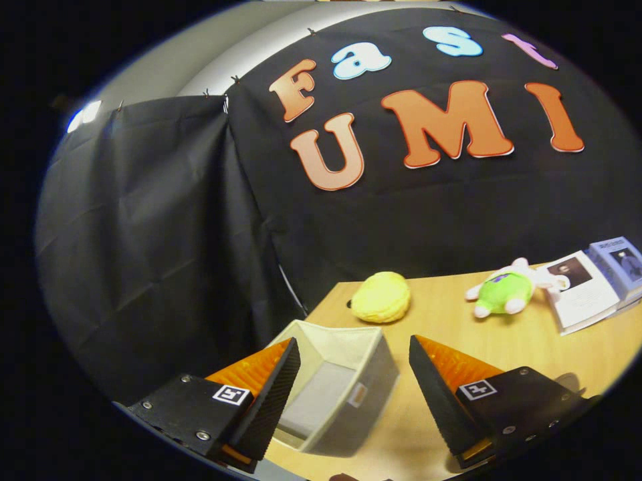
Of the two, the point at x=303, y=281 and the wooden table located at x=520, y=347, the farther is the point at x=303, y=281.
Of the two, the point at x=318, y=91 and the yellow plush cushion located at x=381, y=297, the farther is the point at x=318, y=91.
Of the two, the point at x=463, y=196 and the point at x=509, y=309, the farther is the point at x=463, y=196.
Of the two, the point at x=434, y=249 and the point at x=194, y=190, the farther is the point at x=194, y=190.
The point at x=354, y=278 sits nine hundred thirty-nine millimetres from the camera.
In the real scene, the yellow plush cushion located at x=381, y=297 and the wooden table located at x=520, y=347 are separated by three hundred sixty-three millimetres, point to point.
